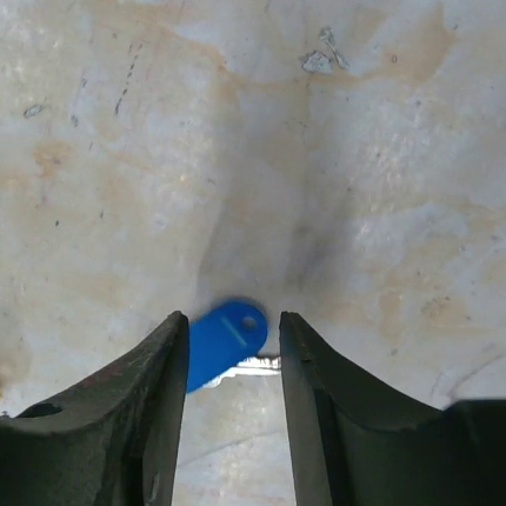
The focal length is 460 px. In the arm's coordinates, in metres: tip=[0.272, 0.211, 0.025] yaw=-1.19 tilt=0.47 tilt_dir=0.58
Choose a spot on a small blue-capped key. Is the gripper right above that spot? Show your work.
Small blue-capped key: at (228, 335)
Spot straight below the gripper: (240, 300)
Gap right in the picture ≈ -0.003 m
Gap up in the picture ≈ -0.011 m
Picture right, in the arm's axes = (cos(yaw), sin(yaw)) = (cos(-1.19), sin(-1.19)) = (0.372, -0.928)
Picture up, in the arm's axes = (-sin(yaw), cos(yaw)) = (0.928, 0.372)
Move = gap right × picture right + gap up × picture up = -0.003 × (0.372, -0.928) + (-0.011) × (0.928, 0.372) = (-0.011, -0.001) m
New position = tip + move = (0.272, 0.211) + (-0.011, -0.001) = (0.261, 0.210) m
Length of the move = √((-0.011)² + (-0.001)²) = 0.011 m
Lined up (within 0.02 m)? 0.011 < 0.02, so yes
